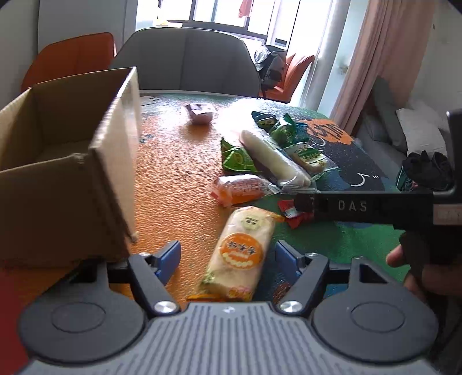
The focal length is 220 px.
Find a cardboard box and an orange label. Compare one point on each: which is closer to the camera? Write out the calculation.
Cardboard box: pixel (69, 134), depth ≈ 22.0 cm
Orange label: pixel (239, 249), depth ≈ 13.4 cm
Depths: 13.4 < 22.0
Closer to the camera: orange label
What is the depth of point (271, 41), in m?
2.397
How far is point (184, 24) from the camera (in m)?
2.185
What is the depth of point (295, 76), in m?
1.573
